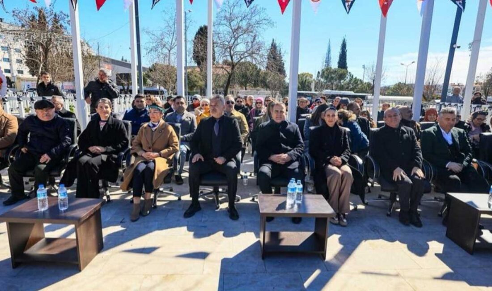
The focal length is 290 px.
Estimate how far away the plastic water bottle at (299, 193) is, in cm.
277.1
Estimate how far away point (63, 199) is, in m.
2.375
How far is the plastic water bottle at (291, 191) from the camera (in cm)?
267.6
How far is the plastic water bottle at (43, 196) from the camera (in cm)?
236.1
